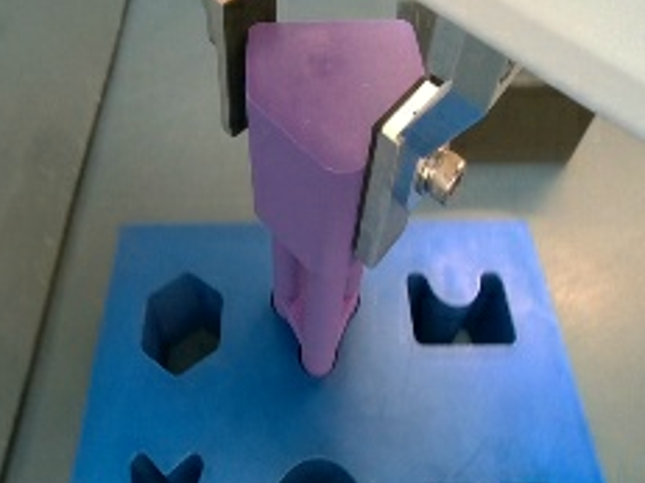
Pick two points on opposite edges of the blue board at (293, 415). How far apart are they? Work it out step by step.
True span ≈ 22.5 cm
Endpoints: (87, 415), (582, 415)
Span in the image = 582 − 87 = 495 px
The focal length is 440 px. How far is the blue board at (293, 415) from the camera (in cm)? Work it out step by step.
Distance = focal length × true span ÷ span in the image = 440 × 22.5 ÷ 495 = 20.0 cm
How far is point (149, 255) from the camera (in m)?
0.24
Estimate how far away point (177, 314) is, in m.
0.25
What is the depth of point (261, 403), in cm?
20.1
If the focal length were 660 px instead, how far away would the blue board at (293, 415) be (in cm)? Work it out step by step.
Distance = focal length × true span ÷ span in the image = 660 × 22.5 ÷ 495 = 30.0 cm
